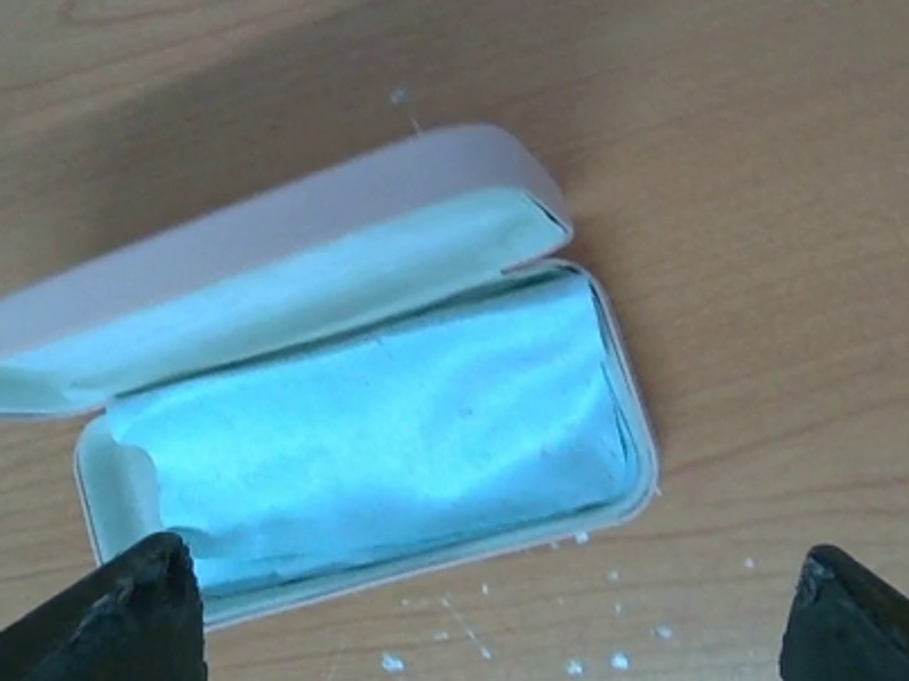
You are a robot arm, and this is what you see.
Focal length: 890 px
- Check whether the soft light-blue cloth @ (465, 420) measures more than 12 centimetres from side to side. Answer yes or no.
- no
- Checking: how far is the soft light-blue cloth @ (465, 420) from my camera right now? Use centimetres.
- Looks like 23.1 centimetres.
